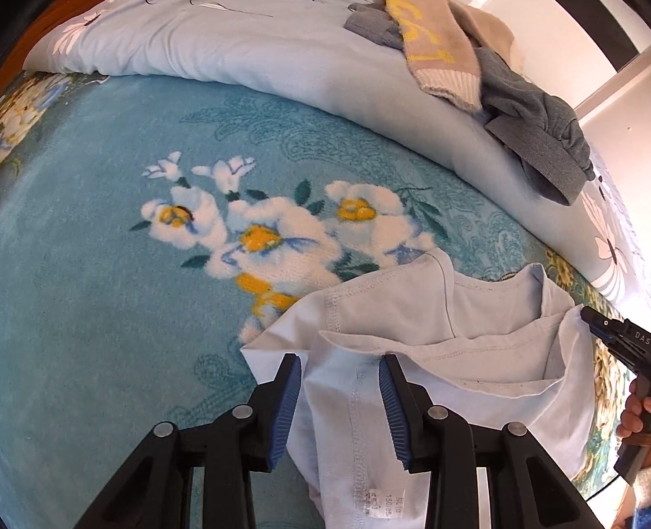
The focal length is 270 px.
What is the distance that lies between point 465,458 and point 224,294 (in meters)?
0.145

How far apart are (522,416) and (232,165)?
295 millimetres

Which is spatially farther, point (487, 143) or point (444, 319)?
point (487, 143)

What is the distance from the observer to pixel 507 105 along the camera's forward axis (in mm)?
203

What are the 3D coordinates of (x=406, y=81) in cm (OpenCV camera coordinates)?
(8.2, -19.7, 22.9)

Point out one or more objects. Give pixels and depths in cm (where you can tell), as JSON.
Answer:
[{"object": "grey sweater", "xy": [541, 129], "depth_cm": 17.1}, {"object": "light blue duvet", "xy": [245, 45]}, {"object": "pale blue garment", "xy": [444, 376]}, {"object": "beige knit", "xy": [426, 41]}, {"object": "teal floral blanket", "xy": [113, 288], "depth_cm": 13.4}]

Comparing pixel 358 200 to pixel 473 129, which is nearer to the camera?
pixel 358 200

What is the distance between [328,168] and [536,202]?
230mm

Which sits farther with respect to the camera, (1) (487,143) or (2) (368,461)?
(1) (487,143)

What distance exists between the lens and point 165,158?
17.9 cm

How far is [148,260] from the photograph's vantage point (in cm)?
14.8

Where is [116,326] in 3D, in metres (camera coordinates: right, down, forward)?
(-0.129, 0.034, 0.126)

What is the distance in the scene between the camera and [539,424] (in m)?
0.147

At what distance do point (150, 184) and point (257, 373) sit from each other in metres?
0.159

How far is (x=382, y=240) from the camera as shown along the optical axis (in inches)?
7.53

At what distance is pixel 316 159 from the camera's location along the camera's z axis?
208 millimetres

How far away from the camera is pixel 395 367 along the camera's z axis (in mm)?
102

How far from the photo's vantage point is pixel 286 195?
18.9 centimetres
